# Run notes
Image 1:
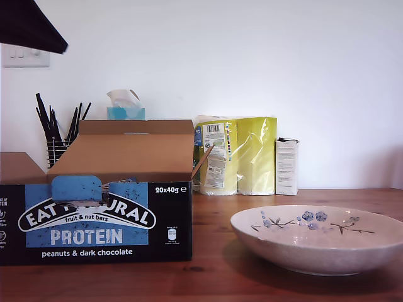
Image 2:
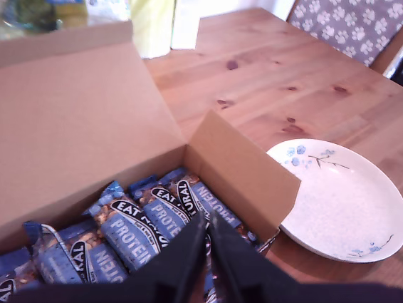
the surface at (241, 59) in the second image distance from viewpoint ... 71.3 centimetres
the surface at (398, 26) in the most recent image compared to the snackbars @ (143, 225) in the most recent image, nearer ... the snackbars @ (143, 225) in the most recent image
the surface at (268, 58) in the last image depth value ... 73.6 centimetres
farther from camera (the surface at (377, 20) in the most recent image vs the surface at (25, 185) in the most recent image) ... the surface at (377, 20) in the most recent image
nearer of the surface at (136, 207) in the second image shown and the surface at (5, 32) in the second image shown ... the surface at (136, 207) in the second image shown
